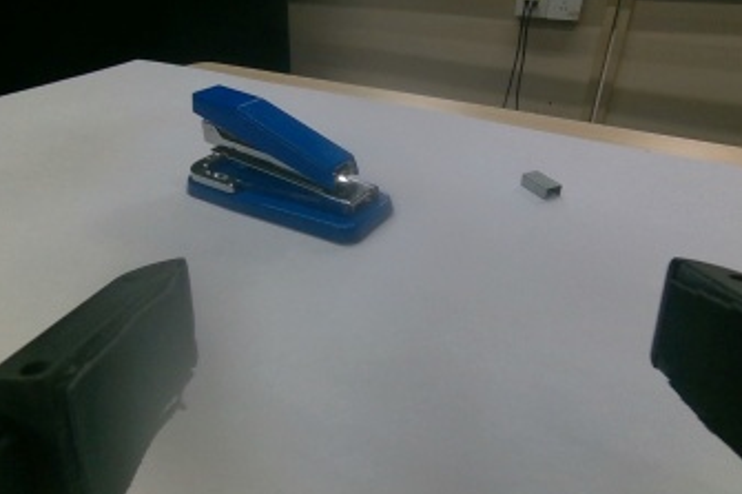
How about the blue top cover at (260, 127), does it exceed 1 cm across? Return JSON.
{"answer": true}
